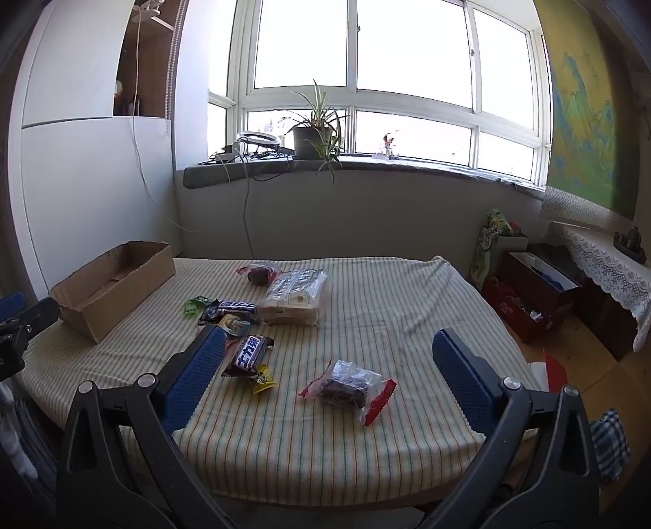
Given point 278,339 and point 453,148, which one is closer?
point 278,339

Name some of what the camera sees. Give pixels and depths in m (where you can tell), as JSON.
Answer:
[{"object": "lace-covered shelf", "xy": [606, 261]}, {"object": "table", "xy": [366, 309], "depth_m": 0.370}, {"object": "dark chocolate bar", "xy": [232, 309], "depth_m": 0.335}, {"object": "green packet", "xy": [196, 304], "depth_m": 0.365}, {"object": "dark cake", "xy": [350, 389], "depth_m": 0.207}, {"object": "yellow candy", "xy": [263, 379], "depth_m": 0.238}]

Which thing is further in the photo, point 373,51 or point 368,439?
point 373,51

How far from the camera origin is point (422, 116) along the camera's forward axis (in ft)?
4.378

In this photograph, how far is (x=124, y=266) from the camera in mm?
445

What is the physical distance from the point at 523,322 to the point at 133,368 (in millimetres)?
940

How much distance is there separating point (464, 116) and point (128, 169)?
71.94 inches

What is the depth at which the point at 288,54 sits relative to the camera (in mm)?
1182

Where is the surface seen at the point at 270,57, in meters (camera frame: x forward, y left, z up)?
(1.185, 0.353, 1.258)

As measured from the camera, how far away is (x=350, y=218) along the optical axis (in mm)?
829

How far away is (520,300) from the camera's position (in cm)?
65.1

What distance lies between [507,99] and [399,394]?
209.3cm

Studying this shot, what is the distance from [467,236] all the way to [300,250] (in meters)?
0.641

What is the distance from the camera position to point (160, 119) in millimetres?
612

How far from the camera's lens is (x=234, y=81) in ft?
3.921

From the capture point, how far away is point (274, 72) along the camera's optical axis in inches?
48.52

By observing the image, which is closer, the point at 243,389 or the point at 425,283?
the point at 243,389

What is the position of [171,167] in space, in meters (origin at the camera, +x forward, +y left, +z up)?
(0.741, 0.563, 0.323)
